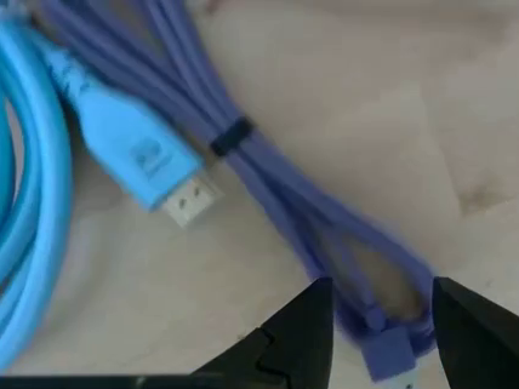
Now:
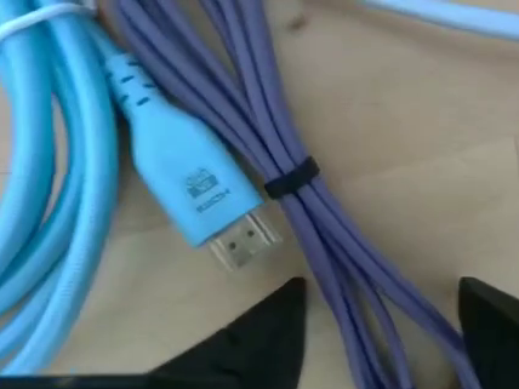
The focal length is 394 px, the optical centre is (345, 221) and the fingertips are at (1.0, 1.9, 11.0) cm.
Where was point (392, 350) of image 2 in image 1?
[352, 275]
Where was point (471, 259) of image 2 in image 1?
[404, 194]
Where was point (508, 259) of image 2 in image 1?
[432, 191]
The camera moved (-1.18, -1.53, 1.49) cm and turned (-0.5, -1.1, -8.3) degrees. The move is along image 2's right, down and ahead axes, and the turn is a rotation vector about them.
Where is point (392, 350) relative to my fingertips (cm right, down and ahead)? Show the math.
Match in image 1: (352, 275)
Lens distortion: small
With the camera's turn undone = (352, 275) rotated by (0.5, 1.1, 8.3) degrees = (352, 273)
Disparity in y = 273 − 350 = -77 px
Pixels from centre = 273 − 221 = 52 px
Depth = (focal length × move down − pixels from centre × move ahead) ÷ disparity = (394 × (-1.53) − 52 × 1.49) ÷ (-77) = (-602.82 − 77.48) ÷ (-77) = -680.3 ÷ (-77) = 8.8 cm
Right of the camera = (x − centre x) × depth ÷ focal length = (392 − 345) × 8.8 ÷ 394 = 1.0 cm
Down from the camera = (y − centre y) × depth ÷ focal length = (350 − 221) × 8.8 ÷ 394 = 2.9 cm
From the fingertips = (right, down, depth) − fingertips = (1.0, 2.9, 8.8) − (1.0, 1.9, 11.0) = (0.0, 1.0, -2.2) cm
Between the fingers? yes
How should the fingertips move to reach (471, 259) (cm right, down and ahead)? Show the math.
Match in image 1: (404, 194)
Lens distortion: small
With the camera's turn undone = (404, 194) rotated by (0.5, 1.1, 8.3) degrees = (415, 200)
Disparity in y = 200 − 259 = -59 px
Pixels from centre = 200 − 221 = -21 px
Depth = (focal length × move down − pixels from centre × move ahead) ÷ disparity = (394 × (-1.53) − (-21) × 1.49) ÷ (-59) = (-602.82 − (-31.29)) ÷ (-59) = -571.53 ÷ (-59) = 9.7 cm
Right of the camera = (x − centre x) × depth ÷ focal length = (471 − 345) × 9.7 ÷ 394 = 3.1 cm
Down from the camera = (y − centre y) × depth ÷ focal length = (259 − 221) × 9.7 ÷ 394 = 0.9 cm
From the fingertips = (right, down, depth) − fingertips = (3.1, 0.9, 9.7) − (1.0, 1.9, 11.0) = (2.1, -1.0, -1.3) cm
Between the fingers? maybe
